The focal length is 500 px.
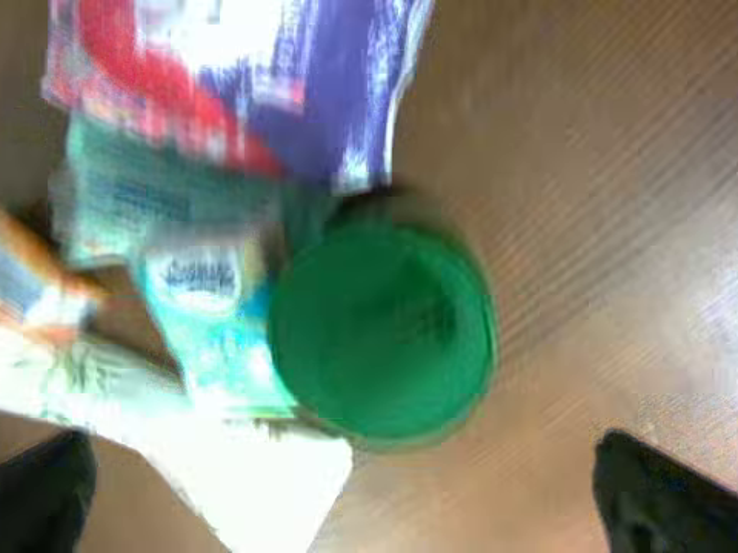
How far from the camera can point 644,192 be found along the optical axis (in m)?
0.190

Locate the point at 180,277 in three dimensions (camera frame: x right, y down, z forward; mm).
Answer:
(-64, 0, 165)

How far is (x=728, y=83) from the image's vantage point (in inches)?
6.96

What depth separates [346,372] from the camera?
156mm

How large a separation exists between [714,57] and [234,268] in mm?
178

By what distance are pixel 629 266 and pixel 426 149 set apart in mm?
91

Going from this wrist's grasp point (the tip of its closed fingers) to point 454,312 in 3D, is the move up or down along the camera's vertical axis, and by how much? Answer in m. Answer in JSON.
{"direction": "up", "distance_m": 0.024}

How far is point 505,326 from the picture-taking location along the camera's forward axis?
0.213m

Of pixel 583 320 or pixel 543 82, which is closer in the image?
pixel 543 82

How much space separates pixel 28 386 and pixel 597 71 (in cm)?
27.0

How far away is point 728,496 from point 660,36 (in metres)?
0.163

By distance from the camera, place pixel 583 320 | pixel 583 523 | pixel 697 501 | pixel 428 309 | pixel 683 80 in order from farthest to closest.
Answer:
1. pixel 583 523
2. pixel 583 320
3. pixel 683 80
4. pixel 428 309
5. pixel 697 501

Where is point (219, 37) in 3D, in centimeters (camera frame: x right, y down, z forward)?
(-4.3, -6.9, 14.0)

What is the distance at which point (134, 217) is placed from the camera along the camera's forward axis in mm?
191

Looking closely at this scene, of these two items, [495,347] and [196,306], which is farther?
[495,347]

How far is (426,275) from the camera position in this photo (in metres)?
0.148

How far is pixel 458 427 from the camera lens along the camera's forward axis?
230mm

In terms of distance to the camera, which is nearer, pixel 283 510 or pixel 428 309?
pixel 428 309

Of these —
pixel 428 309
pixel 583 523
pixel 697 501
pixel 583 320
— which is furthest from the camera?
pixel 583 523

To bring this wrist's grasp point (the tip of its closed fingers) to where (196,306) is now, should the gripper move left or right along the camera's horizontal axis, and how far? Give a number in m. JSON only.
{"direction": "left", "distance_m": 0.052}

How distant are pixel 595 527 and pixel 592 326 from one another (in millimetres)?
97

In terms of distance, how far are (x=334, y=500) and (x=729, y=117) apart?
9.16 inches

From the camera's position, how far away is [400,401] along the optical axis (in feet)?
0.505

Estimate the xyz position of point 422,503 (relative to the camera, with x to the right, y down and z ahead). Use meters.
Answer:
(0.025, 0.110, 0.244)

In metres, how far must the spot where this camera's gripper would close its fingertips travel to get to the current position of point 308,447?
0.148

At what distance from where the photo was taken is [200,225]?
17.7 centimetres

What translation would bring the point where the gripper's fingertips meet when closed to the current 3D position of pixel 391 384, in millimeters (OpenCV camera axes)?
(13, -1, 59)
